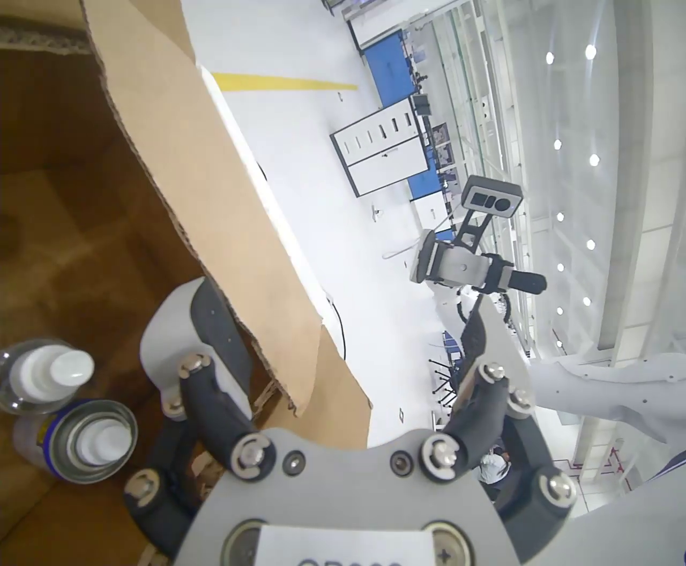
* **the can at (80, 440) depth (m):** 0.12
* **the spot at (333, 135) or the spot at (310, 187) in front:** spot at (310, 187)
* **depth gap the spot at (590, 163) vs the spot at (364, 305) (m):** 2.67
